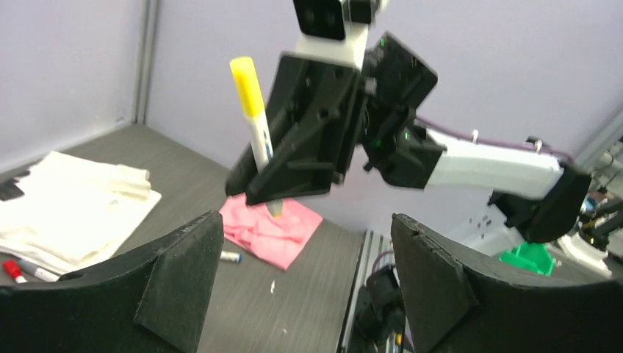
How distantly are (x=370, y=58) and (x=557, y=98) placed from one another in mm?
546

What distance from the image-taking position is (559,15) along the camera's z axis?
1.882 feet

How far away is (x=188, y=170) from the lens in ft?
2.623

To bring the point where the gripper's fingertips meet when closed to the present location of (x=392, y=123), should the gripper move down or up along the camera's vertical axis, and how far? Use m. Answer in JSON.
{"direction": "up", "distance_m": 0.075}

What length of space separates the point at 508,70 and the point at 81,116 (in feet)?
3.095

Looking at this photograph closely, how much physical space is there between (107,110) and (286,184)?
0.791m

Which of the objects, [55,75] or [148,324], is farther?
[55,75]

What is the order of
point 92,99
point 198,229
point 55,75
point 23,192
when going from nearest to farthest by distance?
point 198,229, point 23,192, point 55,75, point 92,99

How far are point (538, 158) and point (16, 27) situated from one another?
82.5cm

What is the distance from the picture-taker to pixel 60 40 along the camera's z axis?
609 millimetres

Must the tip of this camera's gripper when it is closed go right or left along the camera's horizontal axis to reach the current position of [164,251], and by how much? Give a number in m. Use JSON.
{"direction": "left", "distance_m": 0.040}

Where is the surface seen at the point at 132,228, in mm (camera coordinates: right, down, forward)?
(-336, 94, 594)

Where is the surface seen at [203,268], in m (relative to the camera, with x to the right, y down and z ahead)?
(-0.041, 0.034, 0.119)

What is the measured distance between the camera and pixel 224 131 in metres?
0.869

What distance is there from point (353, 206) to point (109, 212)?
1.835 ft

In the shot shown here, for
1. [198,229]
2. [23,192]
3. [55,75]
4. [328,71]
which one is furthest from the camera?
[55,75]

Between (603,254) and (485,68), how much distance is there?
3.409 ft

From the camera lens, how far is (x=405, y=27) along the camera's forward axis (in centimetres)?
64.8

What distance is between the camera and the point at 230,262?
2.039 feet

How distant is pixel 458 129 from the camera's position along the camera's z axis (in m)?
0.705

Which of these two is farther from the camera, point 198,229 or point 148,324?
point 198,229

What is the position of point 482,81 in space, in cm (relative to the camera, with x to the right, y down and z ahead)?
(35.4, -20.1, 65.2)

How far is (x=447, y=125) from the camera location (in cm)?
70.7

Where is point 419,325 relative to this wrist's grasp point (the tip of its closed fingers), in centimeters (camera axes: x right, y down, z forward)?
(4.0, 3.3, -4.0)

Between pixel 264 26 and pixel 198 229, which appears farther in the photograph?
pixel 264 26

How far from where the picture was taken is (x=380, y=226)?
0.869 m

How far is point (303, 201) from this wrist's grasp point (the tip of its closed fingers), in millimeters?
742
